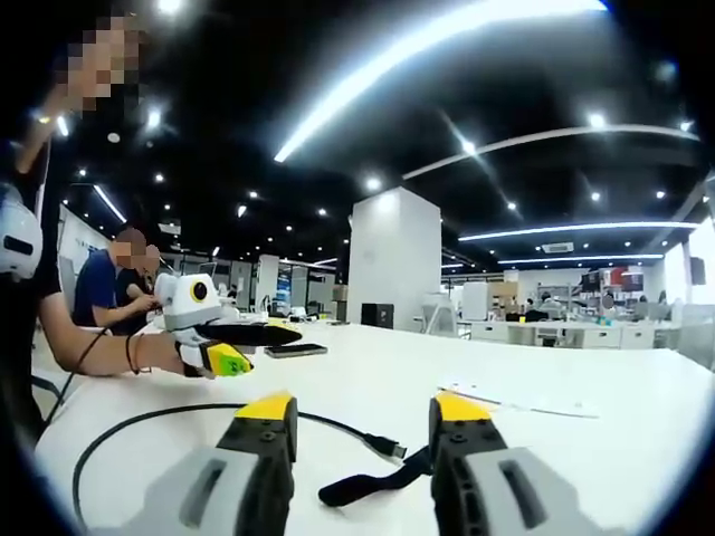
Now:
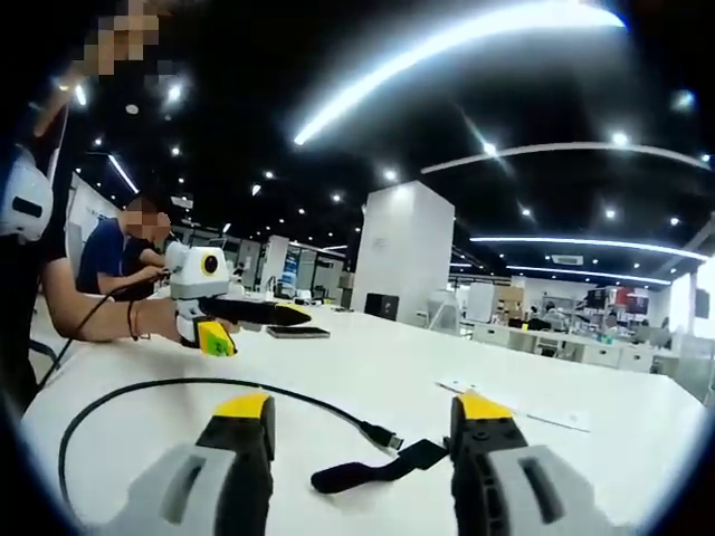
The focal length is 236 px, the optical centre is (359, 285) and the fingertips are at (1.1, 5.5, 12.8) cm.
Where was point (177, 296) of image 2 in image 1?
[171, 327]
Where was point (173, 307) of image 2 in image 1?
[172, 338]
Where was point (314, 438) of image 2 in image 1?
[320, 453]
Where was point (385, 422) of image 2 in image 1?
[386, 432]
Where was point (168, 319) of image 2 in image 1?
[168, 350]
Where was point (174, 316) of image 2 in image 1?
[175, 346]
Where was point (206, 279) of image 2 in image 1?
[197, 307]
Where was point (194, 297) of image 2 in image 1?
[189, 326]
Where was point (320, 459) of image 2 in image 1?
[326, 473]
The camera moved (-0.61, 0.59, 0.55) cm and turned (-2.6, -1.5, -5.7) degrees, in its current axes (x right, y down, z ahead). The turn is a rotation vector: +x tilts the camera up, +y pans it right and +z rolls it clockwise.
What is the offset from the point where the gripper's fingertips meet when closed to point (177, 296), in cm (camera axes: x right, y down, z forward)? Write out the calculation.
Match in image 1: (171, 327)
Lens distortion: too large to triangulate
Estimated depth ≈ 21.5 cm
Right of the camera ≈ -21.4 cm
Down from the camera ≈ 1.3 cm
From the fingertips = (right, down, depth) − fingertips = (-21.4, 1.3, 21.5) − (1.1, 5.5, 12.8) = (-22.5, -4.2, 8.7) cm
Between the fingers? no
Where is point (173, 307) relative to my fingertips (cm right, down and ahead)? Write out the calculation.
Match in image 1: (172, 338)
Lens distortion: too large to triangulate
Estimated depth ≈ 21.4 cm
Right of the camera ≈ -22.0 cm
Down from the camera ≈ 2.7 cm
From the fingertips = (right, down, depth) − fingertips = (-22.0, 2.7, 21.4) − (1.1, 5.5, 12.8) = (-23.1, -2.8, 8.6) cm
Between the fingers? no
